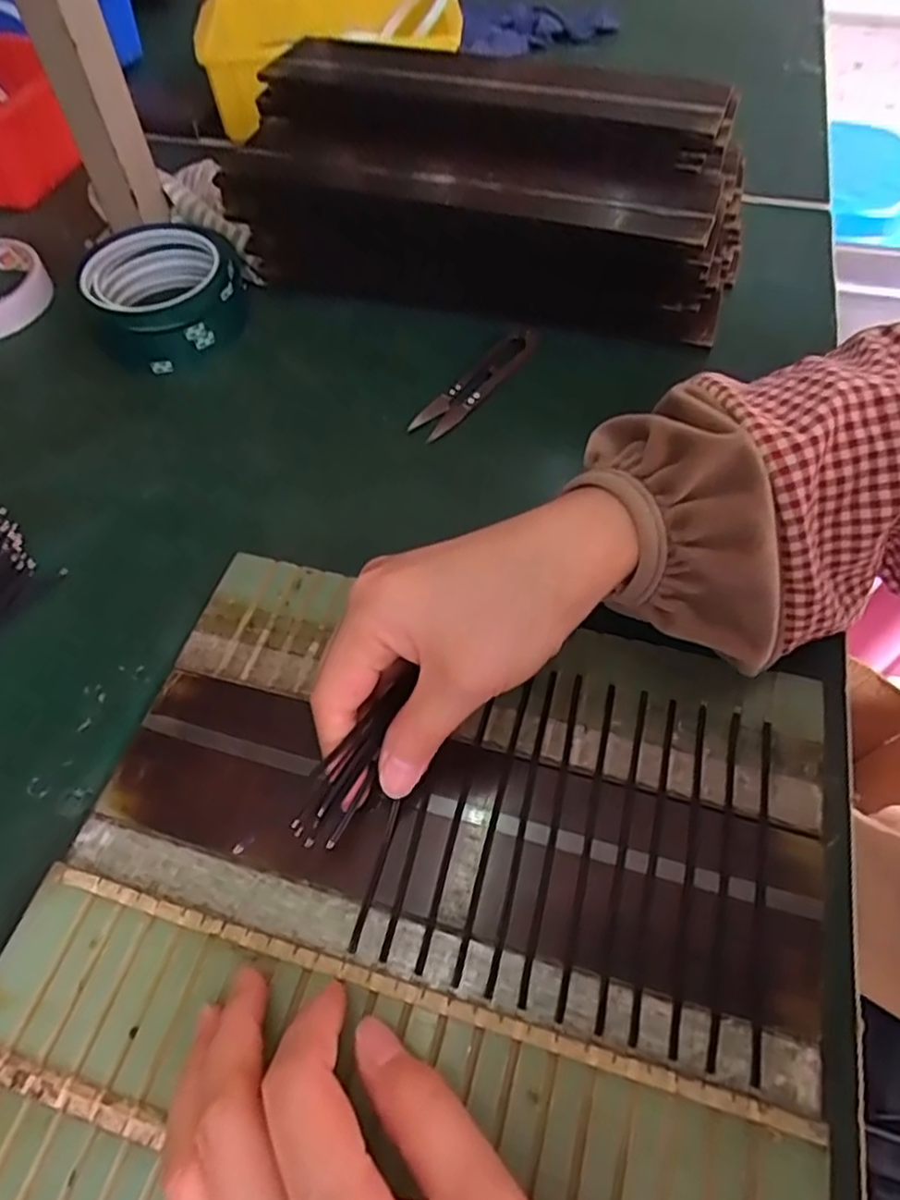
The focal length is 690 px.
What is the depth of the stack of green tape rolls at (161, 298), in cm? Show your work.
Endpoints: (81, 296), (246, 297)
Physical span ≈ 10.2 cm
Span in the image = √((246 − 81)² + (297 − 296)²) = 165 px
Distance = focal length × physical span / span in the image = 690 × 10.2 / 165 = 42.7 cm
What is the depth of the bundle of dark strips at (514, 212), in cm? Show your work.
Endpoints: (228, 153), (743, 223)
Physical span ≈ 30.5 cm
Span in the image = √((743 − 228)² + (223 − 153)²) = 520 px
Distance = focal length × physical span / span in the image = 690 × 30.5 / 520 = 40.5 cm
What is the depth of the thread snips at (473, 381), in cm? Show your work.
Endpoints: (410, 433), (528, 330)
Physical span ≈ 9.0 cm
Span in the image = √((528 − 410)² + (433 − 330)²) = 157 px
Distance = focal length × physical span / span in the image = 690 × 9.0 / 157 = 39.6 cm
